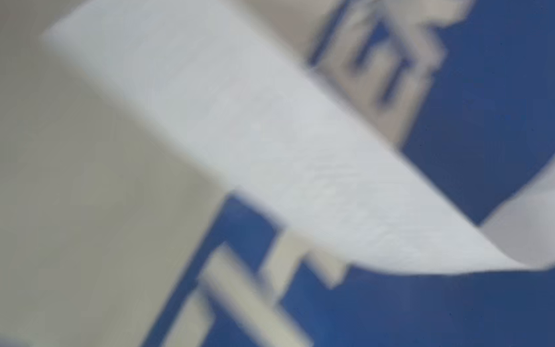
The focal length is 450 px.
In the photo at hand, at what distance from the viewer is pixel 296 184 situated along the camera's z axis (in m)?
0.093

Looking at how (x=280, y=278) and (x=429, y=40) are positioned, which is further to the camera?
(x=429, y=40)

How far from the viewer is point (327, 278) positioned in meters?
0.096

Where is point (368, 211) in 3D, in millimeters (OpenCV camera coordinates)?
(20, 8, 91)

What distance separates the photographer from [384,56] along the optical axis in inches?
4.46

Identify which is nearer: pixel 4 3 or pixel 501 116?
pixel 4 3

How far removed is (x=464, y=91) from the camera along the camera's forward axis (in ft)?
0.385

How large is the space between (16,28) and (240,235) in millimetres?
53

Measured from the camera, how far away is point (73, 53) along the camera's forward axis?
0.090 meters

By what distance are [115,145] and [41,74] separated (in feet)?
0.053

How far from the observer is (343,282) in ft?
0.316

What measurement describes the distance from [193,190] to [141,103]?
0.060 feet

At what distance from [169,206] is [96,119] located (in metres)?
0.021

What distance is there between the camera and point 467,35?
12.0 cm

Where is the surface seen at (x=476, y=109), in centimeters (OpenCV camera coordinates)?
(5.7, -1.7, 11.7)

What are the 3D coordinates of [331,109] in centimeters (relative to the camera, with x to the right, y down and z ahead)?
(1.1, -1.1, 8.7)

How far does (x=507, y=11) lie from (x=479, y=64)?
2.0 cm

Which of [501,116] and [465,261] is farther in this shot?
[501,116]

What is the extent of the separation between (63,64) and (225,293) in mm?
50

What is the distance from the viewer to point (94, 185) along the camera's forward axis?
0.318 ft

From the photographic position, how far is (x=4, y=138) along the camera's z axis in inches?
3.69
